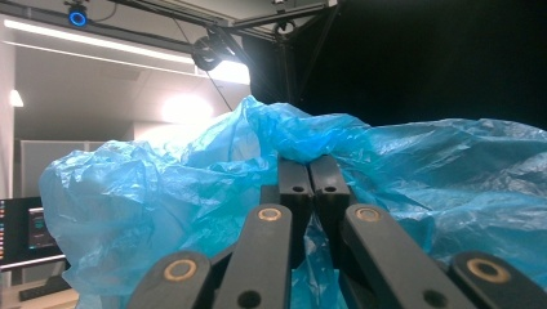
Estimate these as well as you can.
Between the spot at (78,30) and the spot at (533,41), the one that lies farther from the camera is the spot at (78,30).
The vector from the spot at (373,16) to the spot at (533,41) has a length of 2 feet.
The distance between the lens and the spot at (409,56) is 4 feet.
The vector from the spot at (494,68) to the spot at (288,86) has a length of 3 feet.
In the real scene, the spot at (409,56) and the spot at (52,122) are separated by 12 feet, point to point.
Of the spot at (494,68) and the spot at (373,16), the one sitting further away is the spot at (373,16).
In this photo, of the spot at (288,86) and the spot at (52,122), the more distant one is the spot at (52,122).
